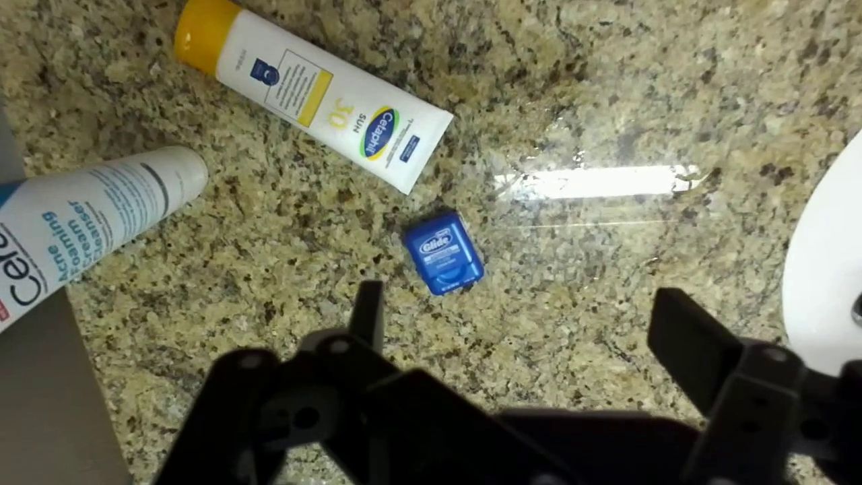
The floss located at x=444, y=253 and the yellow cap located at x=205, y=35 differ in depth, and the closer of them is the yellow cap.
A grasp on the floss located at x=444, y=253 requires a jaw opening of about 1.6 in.
